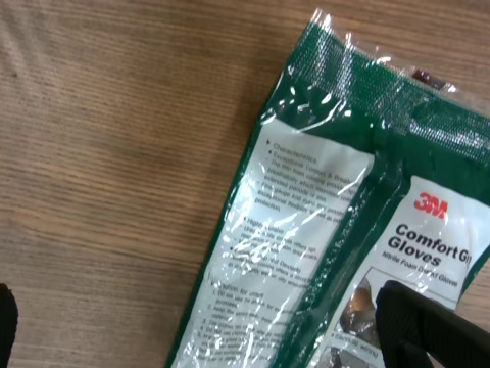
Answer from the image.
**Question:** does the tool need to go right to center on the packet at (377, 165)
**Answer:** yes

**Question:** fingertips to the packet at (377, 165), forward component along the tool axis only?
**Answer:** about 6.7 cm

